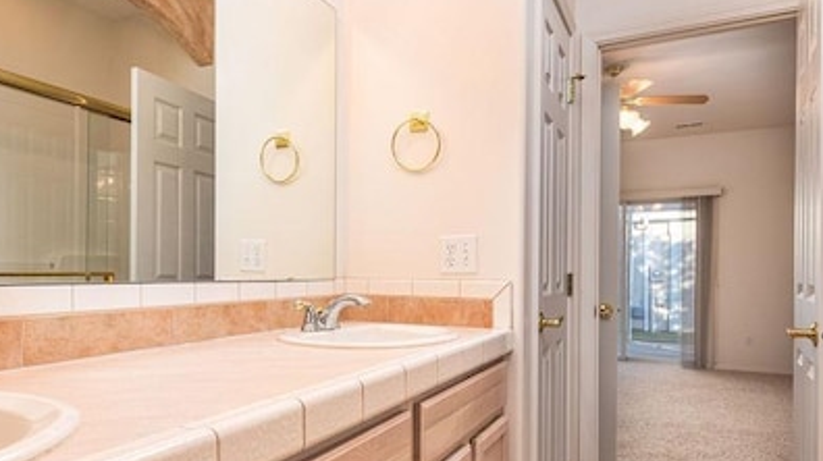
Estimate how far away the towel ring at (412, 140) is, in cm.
183.9
